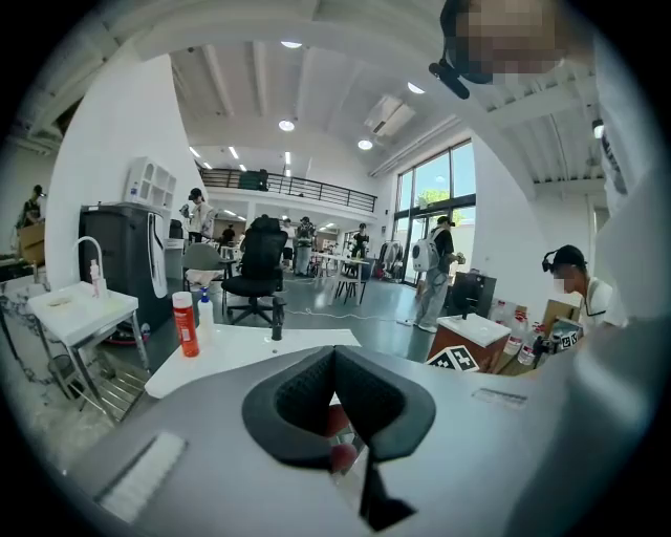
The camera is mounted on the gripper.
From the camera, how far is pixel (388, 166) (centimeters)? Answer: That's 551.6 centimeters.
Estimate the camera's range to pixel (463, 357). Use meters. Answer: 0.244 meters.
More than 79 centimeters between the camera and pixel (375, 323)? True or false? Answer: True
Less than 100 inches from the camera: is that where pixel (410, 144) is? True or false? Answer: False
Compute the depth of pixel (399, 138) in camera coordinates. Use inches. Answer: Looks like 177.4 inches.
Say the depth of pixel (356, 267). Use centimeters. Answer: Close to 284.2 centimeters.
